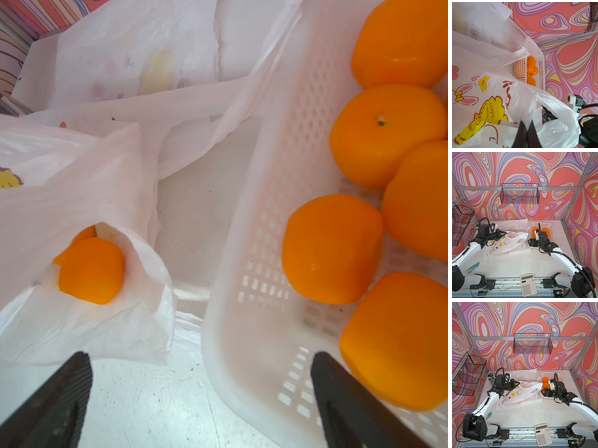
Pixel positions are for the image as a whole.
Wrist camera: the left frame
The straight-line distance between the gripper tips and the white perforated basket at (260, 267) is 0.102 m.
